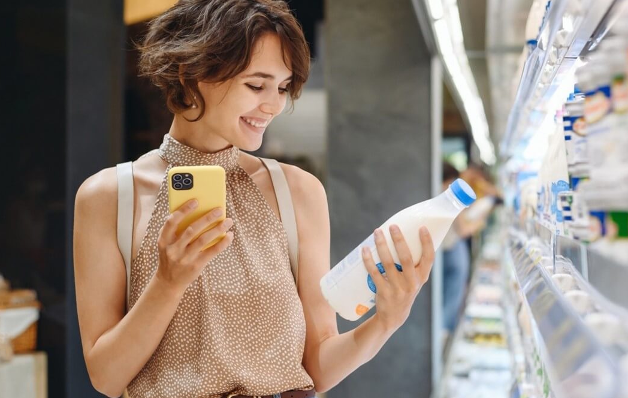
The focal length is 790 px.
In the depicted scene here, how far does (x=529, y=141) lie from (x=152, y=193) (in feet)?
4.10

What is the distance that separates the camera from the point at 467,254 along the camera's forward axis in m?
7.36

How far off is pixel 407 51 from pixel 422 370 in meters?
1.68

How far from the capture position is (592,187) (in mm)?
644

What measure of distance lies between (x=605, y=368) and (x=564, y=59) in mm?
659

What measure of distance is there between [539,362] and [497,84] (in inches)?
191

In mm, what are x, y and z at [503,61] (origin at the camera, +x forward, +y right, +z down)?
(4856, 1161, -841)

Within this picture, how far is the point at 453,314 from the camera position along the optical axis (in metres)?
6.89

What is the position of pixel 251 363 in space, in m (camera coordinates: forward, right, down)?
(1.25, -0.10, 0.26)

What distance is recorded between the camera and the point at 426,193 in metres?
4.10

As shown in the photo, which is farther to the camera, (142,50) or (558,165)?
(142,50)

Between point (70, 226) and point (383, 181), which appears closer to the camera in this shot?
point (70, 226)

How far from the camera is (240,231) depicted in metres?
1.34

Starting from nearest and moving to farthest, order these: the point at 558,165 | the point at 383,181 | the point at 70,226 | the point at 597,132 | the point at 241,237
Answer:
the point at 597,132
the point at 558,165
the point at 241,237
the point at 70,226
the point at 383,181

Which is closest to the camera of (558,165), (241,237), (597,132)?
(597,132)

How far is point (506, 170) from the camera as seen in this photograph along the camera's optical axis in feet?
13.4

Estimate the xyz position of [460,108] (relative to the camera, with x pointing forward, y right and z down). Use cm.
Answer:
(772, 143, -88)

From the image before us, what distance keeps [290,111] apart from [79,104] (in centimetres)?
216

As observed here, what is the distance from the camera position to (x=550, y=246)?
4.31 feet

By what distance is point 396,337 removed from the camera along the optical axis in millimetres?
4104

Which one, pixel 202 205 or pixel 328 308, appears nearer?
pixel 202 205

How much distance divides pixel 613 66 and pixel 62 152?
10.2 ft

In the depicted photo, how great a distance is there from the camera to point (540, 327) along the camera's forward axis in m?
0.82
